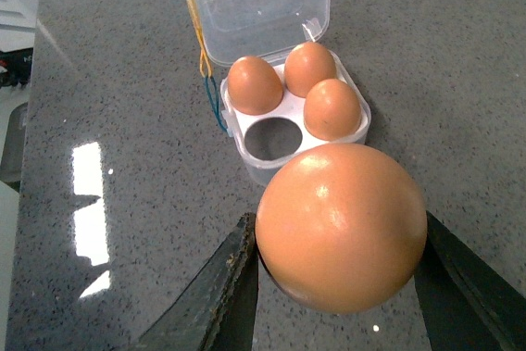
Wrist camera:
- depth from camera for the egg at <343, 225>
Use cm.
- 8.0 cm
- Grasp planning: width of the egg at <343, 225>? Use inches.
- 1.6 in
